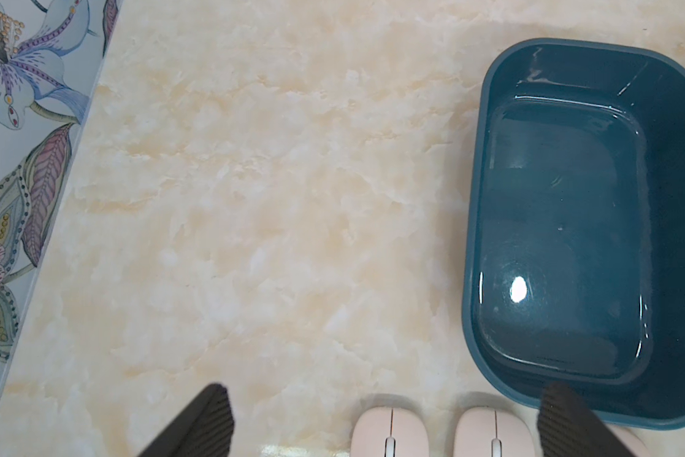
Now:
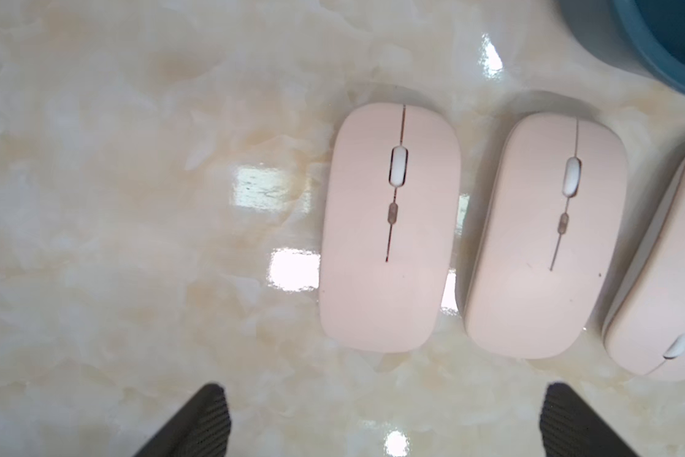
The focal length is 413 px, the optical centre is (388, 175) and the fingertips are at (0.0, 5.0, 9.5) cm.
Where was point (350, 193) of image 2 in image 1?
out of view
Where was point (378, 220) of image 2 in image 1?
out of view
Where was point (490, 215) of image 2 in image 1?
out of view
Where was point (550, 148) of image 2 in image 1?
[480, 433]
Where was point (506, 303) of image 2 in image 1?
out of view
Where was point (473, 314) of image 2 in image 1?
out of view
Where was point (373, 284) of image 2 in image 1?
out of view
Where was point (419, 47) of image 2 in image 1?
[400, 369]
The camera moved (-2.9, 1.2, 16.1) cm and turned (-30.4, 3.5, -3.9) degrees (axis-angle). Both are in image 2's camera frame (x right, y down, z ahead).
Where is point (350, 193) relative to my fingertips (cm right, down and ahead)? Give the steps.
Match in image 1: out of view, so can't triangulate
Estimated depth: about 16.9 cm
Right of the camera = (x - centre x) * depth / focal length = (350 - 388) * 16.9 / 413 = -1.6 cm
Down from the camera = (y - centre y) * depth / focal length = (193 - 175) * 16.9 / 413 = 0.7 cm
From the fingertips = (right, down, depth) - fingertips = (-1.6, 0.7, 16.9) - (0.0, 5.0, 9.5) = (-1.6, -4.3, 7.4) cm
Is that point where the fingertips would close? no
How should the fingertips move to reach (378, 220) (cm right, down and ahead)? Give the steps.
Match in image 1: out of view, so can't triangulate
Estimated depth: about 16.8 cm
Right of the camera = (x - centre x) * depth / focal length = (378 - 388) * 16.8 / 413 = -0.4 cm
Down from the camera = (y - centre y) * depth / focal length = (220 - 175) * 16.8 / 413 = 1.8 cm
From the fingertips = (right, down, depth) - fingertips = (-0.4, 1.8, 16.8) - (0.0, 5.0, 9.5) = (-0.4, -3.2, 7.3) cm
Is that point where the fingertips would close? no
